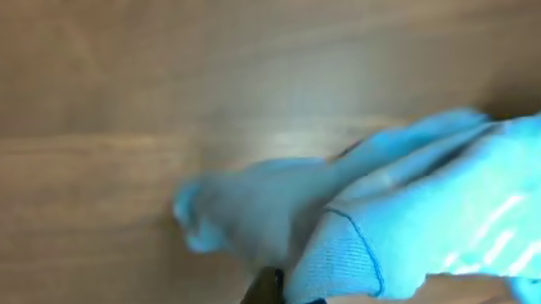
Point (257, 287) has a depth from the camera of 8 cm.
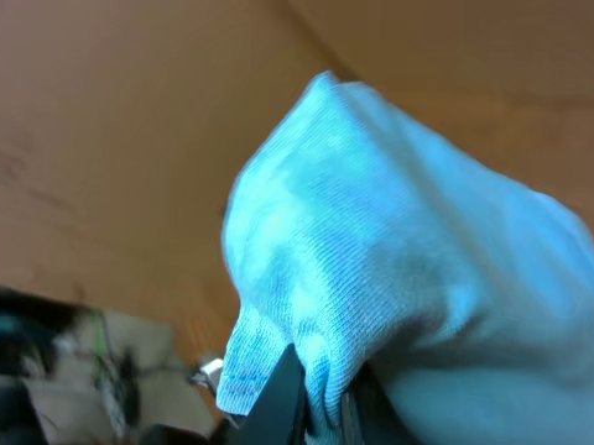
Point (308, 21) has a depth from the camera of 88 cm.
